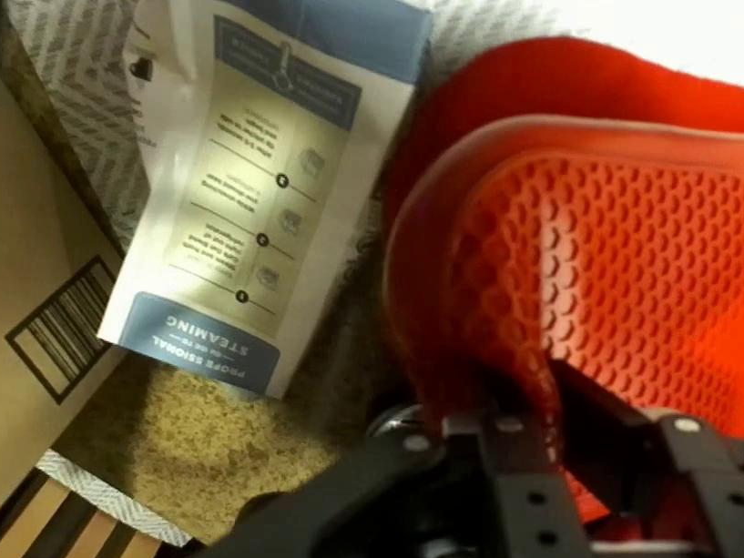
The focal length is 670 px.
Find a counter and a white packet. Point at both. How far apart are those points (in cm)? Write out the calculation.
Counter: pixel (238, 447), depth ≈ 43.4 cm
White packet: pixel (263, 200), depth ≈ 27.9 cm
Difference across the image ≈ 14.1 cm
Depth difference = 43.4 - 27.9 = 15.5 cm
Distance = √(difference across the image² + depth difference²) = √(14.1² + 15.5²) = 21.0 cm
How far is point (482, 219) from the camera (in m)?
0.147
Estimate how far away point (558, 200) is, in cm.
15.7
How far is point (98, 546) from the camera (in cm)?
74.5
